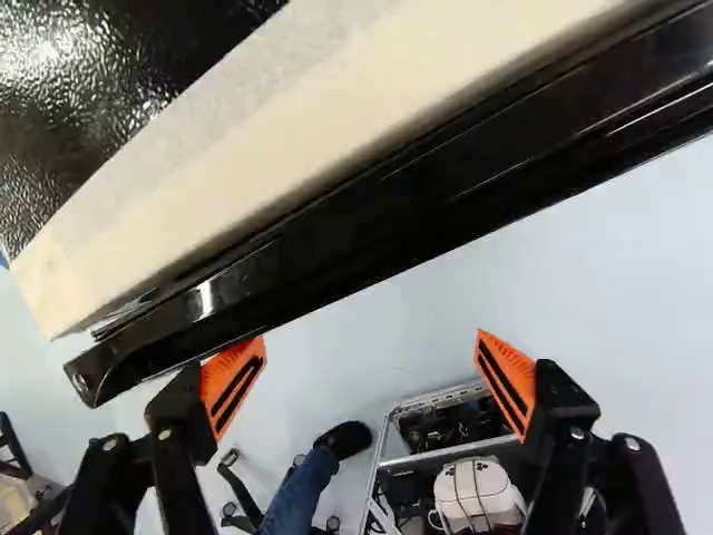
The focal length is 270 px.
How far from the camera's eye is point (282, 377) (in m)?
1.12

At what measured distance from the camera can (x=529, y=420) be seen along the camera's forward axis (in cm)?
11.9

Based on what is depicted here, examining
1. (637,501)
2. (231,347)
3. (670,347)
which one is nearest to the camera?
(637,501)

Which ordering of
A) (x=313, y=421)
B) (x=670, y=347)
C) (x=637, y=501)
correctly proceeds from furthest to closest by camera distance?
(x=313, y=421), (x=670, y=347), (x=637, y=501)

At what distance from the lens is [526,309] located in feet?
2.78

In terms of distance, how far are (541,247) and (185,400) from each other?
0.92 meters

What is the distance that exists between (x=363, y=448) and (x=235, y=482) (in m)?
0.64

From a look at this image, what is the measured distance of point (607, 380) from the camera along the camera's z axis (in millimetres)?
838

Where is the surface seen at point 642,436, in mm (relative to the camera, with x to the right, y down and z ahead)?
(903, 518, 845)

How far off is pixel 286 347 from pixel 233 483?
70.6cm

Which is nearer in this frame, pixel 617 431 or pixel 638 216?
pixel 638 216

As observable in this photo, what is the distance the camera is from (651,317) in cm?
77.3

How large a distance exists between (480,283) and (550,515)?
0.84 meters

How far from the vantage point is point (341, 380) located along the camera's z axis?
1.06 m

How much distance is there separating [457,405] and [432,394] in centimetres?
8.5

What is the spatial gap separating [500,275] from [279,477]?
4.375 feet

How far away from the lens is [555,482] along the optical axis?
87mm

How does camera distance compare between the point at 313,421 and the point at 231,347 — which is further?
the point at 313,421

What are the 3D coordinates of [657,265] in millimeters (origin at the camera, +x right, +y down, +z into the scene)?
(825, -39, 739)

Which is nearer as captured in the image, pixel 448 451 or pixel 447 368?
pixel 448 451

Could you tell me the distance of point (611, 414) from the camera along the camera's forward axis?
0.85m

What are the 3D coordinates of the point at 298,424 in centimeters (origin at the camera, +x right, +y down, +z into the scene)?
(-30.8, 63.5, 116.3)

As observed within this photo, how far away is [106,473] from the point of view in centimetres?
8.9
